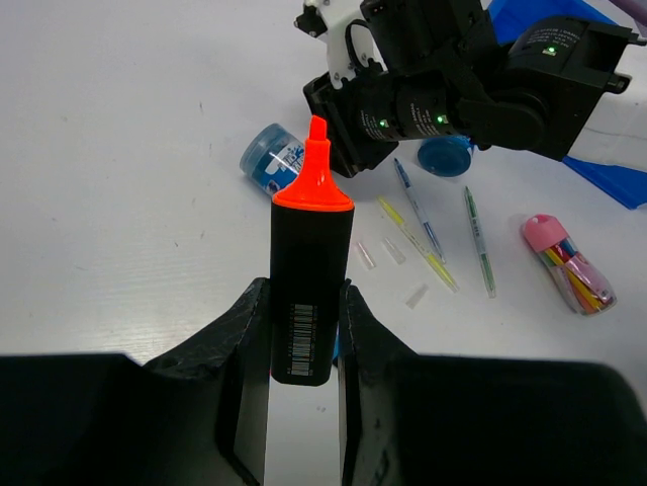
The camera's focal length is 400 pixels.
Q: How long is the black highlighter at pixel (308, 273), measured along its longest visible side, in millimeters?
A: Roughly 96 mm
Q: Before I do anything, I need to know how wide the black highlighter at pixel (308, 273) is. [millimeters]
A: Roughly 26 mm
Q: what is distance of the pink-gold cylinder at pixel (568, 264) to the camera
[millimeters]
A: Roughly 470 mm
